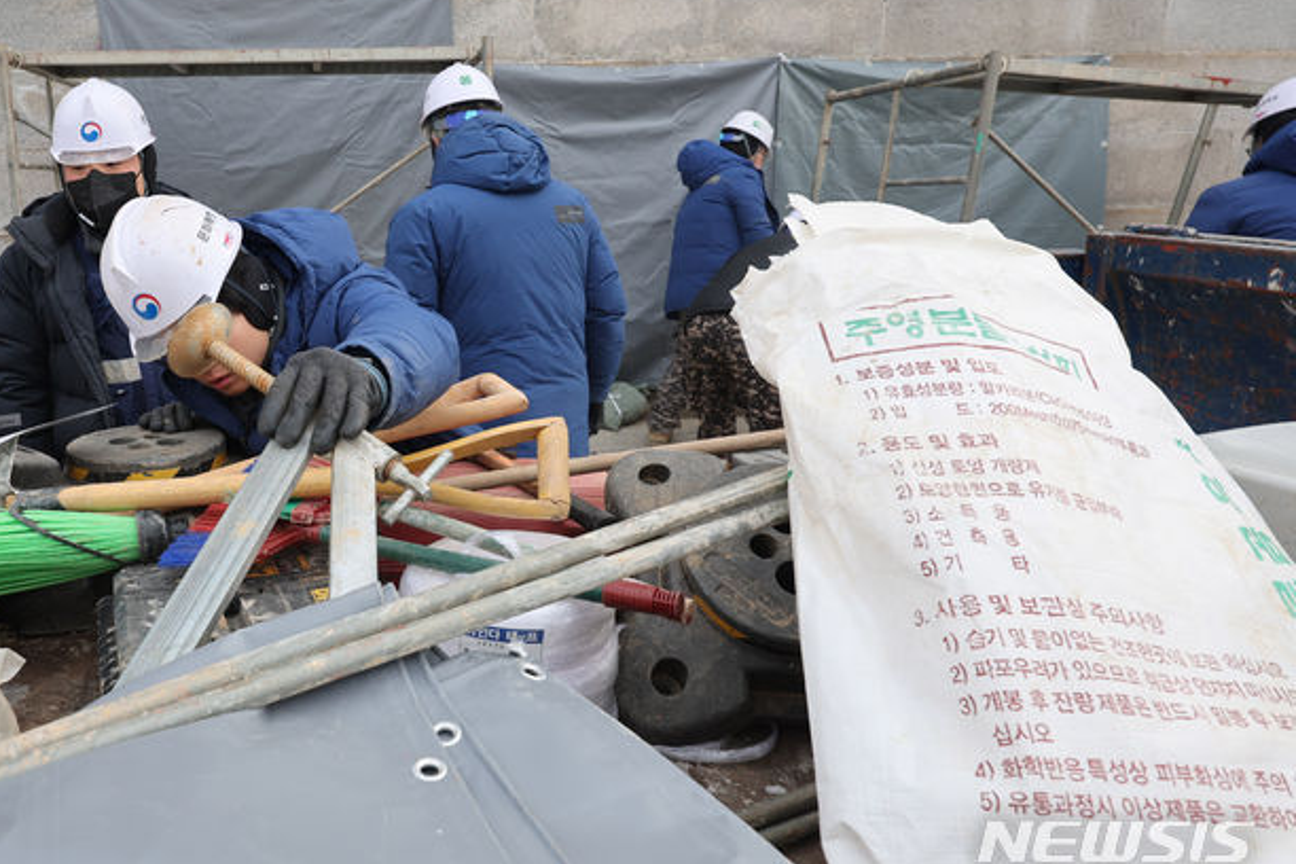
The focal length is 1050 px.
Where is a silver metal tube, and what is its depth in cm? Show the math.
Pixel: (223, 558)
Opposite edges: (119, 687), (312, 426)
Size in the image = √((312 - 119)² + (687 - 426)²) = 325 px
True size ≈ 33.5 cm
Depth = focal length · true size / size in the image = 1050 · 33.5 / 325 = 108.2 cm
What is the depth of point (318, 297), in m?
1.788
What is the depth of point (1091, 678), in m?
0.850
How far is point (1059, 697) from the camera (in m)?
0.841
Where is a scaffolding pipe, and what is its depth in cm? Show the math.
Pixel: (981, 132)
Opposite edges: (966, 221), (996, 51)
Size in the image = √((996 - 966)² + (221 - 51)²) = 173 px
True size ≈ 54.2 cm
Depth = focal length · true size / size in the image = 1050 · 54.2 / 173 = 329.0 cm
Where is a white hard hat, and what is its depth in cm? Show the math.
Pixel: (164, 265)
Opposite edges: (132, 346), (195, 202)
Size in the image = √((195 - 132)² + (346 - 202)²) = 157 px
True size ≈ 23.5 cm
Depth = focal length · true size / size in the image = 1050 · 23.5 / 157 = 157.2 cm
